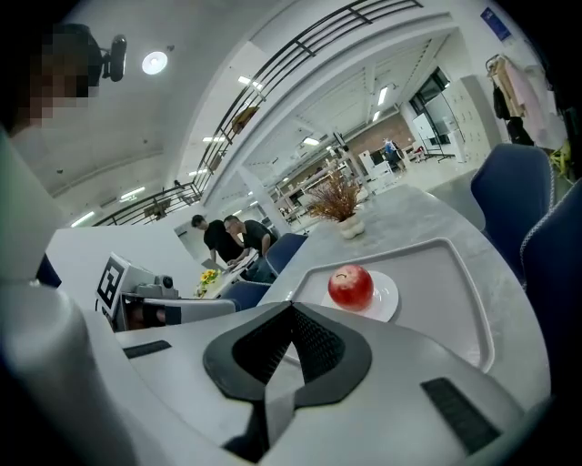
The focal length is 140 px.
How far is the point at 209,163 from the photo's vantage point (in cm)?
291.5

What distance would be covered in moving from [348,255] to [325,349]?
0.378m

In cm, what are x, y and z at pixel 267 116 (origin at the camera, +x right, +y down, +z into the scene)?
(-42.4, -198.7, 187.3)

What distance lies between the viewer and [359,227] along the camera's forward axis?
46.6 cm

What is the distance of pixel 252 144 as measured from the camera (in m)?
2.220

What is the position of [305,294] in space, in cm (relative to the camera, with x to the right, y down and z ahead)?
(3.2, 15.9, 34.6)

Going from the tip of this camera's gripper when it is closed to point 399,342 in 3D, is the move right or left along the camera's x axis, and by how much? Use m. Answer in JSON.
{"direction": "right", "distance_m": 0.054}

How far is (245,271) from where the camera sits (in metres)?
1.262

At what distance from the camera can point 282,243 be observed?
0.804 meters

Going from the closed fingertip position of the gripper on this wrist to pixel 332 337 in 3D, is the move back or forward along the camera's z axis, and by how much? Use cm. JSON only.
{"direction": "back", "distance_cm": 4.8}

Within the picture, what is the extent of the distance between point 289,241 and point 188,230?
12.360 ft

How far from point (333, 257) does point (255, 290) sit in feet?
1.108

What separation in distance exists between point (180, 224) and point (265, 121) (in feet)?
9.758

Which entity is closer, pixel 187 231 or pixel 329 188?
pixel 329 188

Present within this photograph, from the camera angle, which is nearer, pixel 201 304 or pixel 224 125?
pixel 201 304

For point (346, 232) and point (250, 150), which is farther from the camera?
point (250, 150)

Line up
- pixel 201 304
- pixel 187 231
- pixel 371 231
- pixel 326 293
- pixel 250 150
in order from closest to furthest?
pixel 201 304
pixel 326 293
pixel 371 231
pixel 250 150
pixel 187 231

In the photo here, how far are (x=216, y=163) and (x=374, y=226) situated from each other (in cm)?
363.5

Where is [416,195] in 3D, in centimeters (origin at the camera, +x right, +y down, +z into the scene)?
(50.0, -15.8, 43.3)

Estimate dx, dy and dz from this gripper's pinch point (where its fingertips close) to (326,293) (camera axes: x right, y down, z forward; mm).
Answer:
(84, 81, 187)

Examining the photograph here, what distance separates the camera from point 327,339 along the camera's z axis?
0.200 feet

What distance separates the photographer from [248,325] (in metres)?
0.064

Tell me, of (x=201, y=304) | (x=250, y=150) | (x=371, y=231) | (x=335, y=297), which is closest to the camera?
(x=201, y=304)

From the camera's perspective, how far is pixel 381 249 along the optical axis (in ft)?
1.086

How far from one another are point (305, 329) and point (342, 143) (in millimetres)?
2311

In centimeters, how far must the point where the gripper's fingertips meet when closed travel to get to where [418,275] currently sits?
24.7

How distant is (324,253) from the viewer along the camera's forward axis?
51.6 cm
